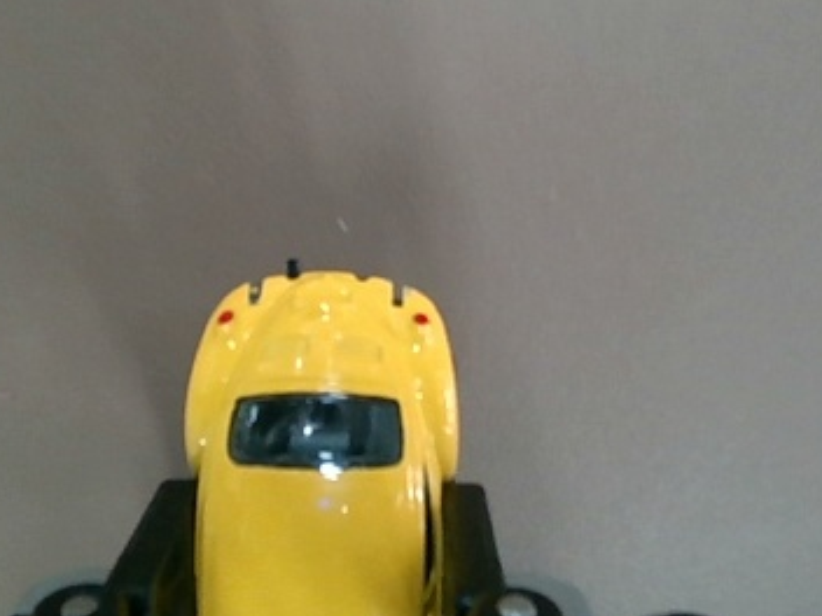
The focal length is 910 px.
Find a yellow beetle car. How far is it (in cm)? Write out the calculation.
Location: (321, 414)
Opposite edges: (197, 514), (440, 514)
Span in the image = 440 - 197 = 243 px
Actual span ≈ 3.9 cm
Distance = focal length * actual span / span in the image = 910 * 3.9 / 243 = 14.6 cm
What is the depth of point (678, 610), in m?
0.198
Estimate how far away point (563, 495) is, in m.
0.196
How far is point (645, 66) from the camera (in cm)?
18.8
